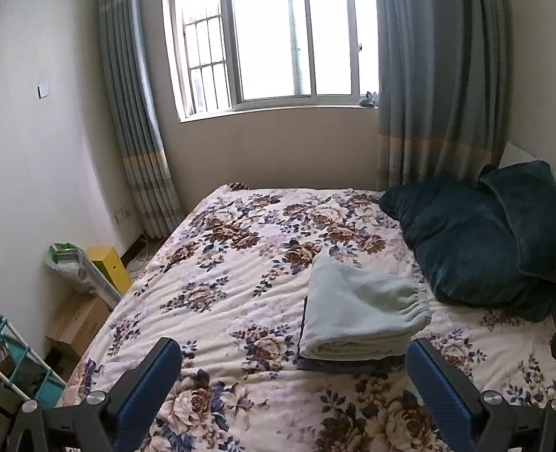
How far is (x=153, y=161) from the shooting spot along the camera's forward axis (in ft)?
7.330

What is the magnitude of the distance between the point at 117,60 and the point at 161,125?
79.0cm

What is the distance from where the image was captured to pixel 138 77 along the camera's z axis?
184.6 centimetres

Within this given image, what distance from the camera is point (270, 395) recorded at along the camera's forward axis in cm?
71.5

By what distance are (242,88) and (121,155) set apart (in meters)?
1.313

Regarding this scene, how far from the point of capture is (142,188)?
2.358m

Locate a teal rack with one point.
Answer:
(4, 358)

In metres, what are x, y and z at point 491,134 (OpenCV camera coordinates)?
(1.506, -0.718, 1.444)

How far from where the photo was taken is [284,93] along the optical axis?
2.043 metres

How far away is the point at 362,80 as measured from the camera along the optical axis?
1.811 m

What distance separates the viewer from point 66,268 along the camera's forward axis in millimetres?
1459

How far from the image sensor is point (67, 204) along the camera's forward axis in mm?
1741

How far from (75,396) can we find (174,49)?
252.9 centimetres

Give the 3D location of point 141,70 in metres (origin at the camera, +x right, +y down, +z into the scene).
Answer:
(-1.146, -1.337, 1.825)

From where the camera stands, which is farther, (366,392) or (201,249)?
(201,249)

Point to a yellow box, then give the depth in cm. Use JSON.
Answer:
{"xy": [111, 264], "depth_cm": 184.3}

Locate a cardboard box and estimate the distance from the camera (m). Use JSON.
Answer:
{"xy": [75, 326], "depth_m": 1.375}

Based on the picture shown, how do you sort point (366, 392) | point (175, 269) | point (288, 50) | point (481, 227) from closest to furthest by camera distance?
1. point (366, 392)
2. point (481, 227)
3. point (175, 269)
4. point (288, 50)

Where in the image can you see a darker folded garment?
(348, 364)

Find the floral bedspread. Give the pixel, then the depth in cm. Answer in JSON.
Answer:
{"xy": [245, 277], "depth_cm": 120.5}

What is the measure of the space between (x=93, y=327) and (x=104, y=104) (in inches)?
75.79
